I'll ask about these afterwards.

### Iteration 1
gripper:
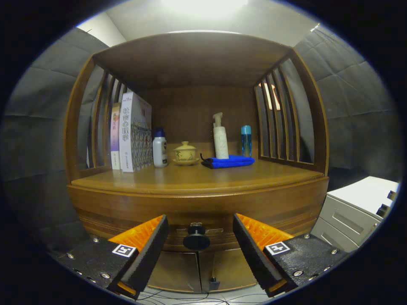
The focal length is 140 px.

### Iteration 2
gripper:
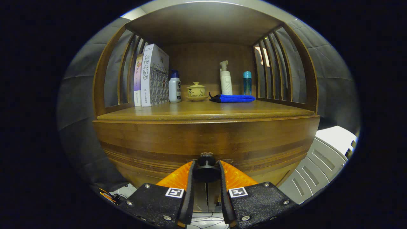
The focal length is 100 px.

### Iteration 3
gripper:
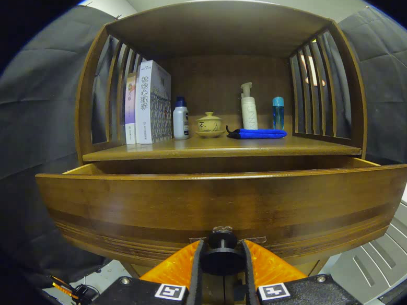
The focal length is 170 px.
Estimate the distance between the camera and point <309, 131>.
43.5 centimetres
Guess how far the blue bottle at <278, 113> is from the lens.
45.6 centimetres
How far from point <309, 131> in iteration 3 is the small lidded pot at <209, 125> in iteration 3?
29.3 centimetres
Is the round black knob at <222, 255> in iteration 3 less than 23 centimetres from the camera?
yep
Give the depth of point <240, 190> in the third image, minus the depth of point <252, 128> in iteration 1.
-41.3 centimetres
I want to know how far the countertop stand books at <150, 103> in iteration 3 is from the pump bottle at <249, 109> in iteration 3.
27.5 centimetres
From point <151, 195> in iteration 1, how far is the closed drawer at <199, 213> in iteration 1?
7.5 centimetres
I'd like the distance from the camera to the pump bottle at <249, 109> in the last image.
47.3 centimetres
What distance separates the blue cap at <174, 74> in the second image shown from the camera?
32.5 centimetres
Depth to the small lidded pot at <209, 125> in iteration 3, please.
45.3 centimetres
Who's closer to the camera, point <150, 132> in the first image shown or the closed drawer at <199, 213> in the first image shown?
the closed drawer at <199, 213> in the first image shown
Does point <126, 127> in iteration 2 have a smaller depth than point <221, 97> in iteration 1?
yep
